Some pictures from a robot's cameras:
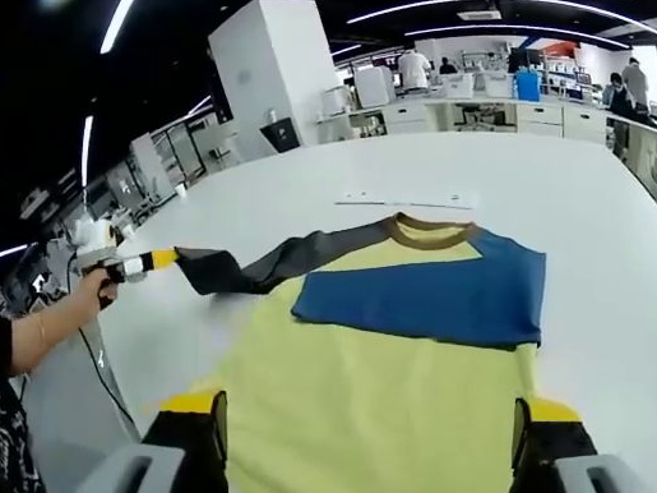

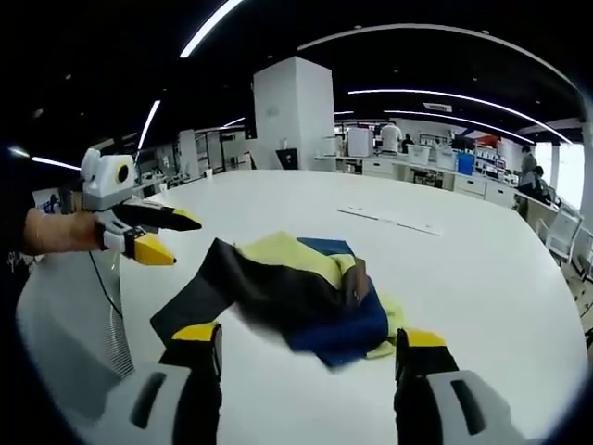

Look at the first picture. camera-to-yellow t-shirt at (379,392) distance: 21.4 cm
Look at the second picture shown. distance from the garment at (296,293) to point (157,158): 680.0 cm
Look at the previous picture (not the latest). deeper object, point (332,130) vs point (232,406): point (332,130)
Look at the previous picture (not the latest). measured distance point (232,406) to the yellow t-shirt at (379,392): 16.3 cm
